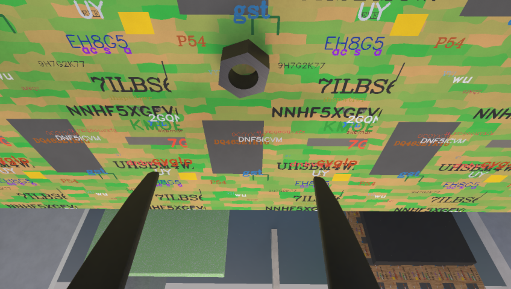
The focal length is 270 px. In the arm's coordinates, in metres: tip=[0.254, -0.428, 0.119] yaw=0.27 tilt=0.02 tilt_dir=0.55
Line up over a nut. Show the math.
Nut: at (246, 56)
Where the gripper would land: (244, 57)
Offset right in the picture ≈ 0.004 m
Offset up in the picture ≈ 0.013 m
Picture right, in the arm's axes = (cos(yaw), sin(yaw)) = (cos(0.27), sin(0.27)) = (0.964, 0.267)
Picture up, in the arm's axes = (-sin(yaw), cos(yaw)) = (-0.267, 0.964)
Move = offset right × picture right + offset up × picture up = 0.004 × (0.964, 0.267) + 0.013 × (-0.267, 0.964) = (0.000, 0.014) m
New position = tip + move = (0.254, -0.428) + (0.000, 0.014) = (0.254, -0.414) m
Distance to move = √(0.000² + 0.014²) = 0.014 m
Lined up before the move (within 0.02 m)? 0.014 < 0.02, so yes
